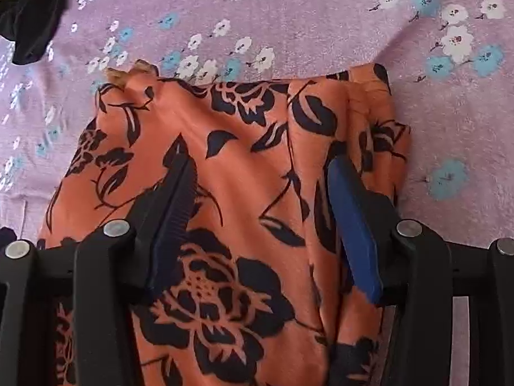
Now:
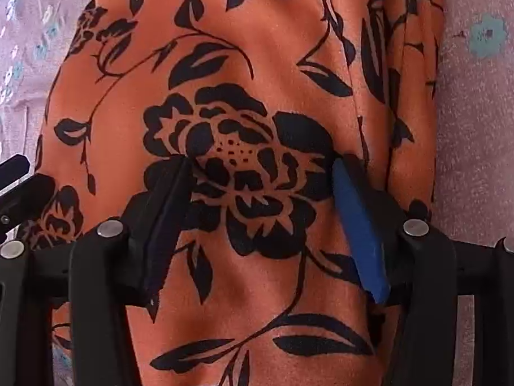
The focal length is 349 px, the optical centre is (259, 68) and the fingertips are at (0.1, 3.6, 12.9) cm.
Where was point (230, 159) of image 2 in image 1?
[196, 292]
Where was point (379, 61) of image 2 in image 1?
[330, 216]
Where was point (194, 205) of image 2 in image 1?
[168, 324]
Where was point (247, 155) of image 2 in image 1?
[210, 291]
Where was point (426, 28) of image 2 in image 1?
[382, 181]
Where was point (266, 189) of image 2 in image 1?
[221, 320]
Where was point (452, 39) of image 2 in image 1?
[414, 184]
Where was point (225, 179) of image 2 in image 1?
[193, 307]
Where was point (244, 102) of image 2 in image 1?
[213, 246]
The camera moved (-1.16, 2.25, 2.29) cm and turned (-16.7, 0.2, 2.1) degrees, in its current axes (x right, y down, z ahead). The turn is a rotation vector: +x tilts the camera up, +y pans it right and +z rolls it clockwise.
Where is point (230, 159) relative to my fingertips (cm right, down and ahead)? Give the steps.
Match in image 1: (196, 292)
Lens distortion: too large to triangulate
Depth by eye ≈ 11.9 cm
Right of the camera = (x − centre x) × depth ÷ focal length = (230 − 259) × 11.9 ÷ 349 = -1.0 cm
Down from the camera = (y − centre y) × depth ÷ focal length = (159 − 68) × 11.9 ÷ 349 = 3.1 cm
Offset = (right, down, depth) − fingertips = (-1.0, 3.1, 11.9) − (0.1, 3.6, 12.9) = (-1.1, -0.5, -1.0) cm
Between the fingers? yes
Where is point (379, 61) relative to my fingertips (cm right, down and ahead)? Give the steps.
Match in image 1: (330, 216)
Lens distortion: large, but it has little effect on this depth
Without the rotation = (330, 216) rotated by (16.7, -0.2, -2.1) degrees = (327, 104)
Shift in x = 327 − 379 = -52 px
Pixels from centre = 327 − 259 = 68 px
Depth = (focal length × move right − pixels from centre × move ahead) ÷ shift = (349 × (-1.16) − 68 × 2.29) ÷ (-52) = (-404.84 − 155.72) ÷ (-52) = -560.56 ÷ (-52) = 10.8 cm
Right of the camera ≈ 3.9 cm
Down from the camera ≈ -0.2 cm
Offset = (right, down, depth) − fingertips = (3.9, -0.2, 10.8) − (0.1, 3.6, 12.9) = (3.8, -3.8, -2.1) cm
Between the fingers? no
